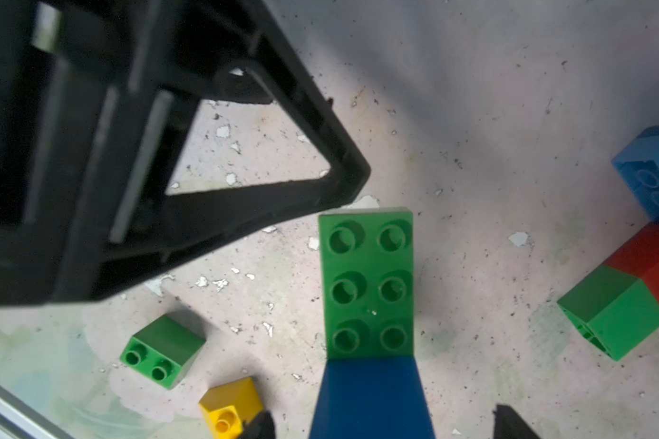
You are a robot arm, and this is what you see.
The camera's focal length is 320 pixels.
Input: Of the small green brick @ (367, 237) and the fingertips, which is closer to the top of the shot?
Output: The small green brick @ (367, 237) is closer to the top edge than the fingertips.
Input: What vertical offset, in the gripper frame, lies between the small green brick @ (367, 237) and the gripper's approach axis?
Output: 4 centimeters up in the tool frame.
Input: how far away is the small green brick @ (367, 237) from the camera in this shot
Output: It's roughly 11 centimeters from the lens.
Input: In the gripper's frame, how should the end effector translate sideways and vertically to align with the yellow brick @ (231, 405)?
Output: Go 9 centimeters left and 8 centimeters down.
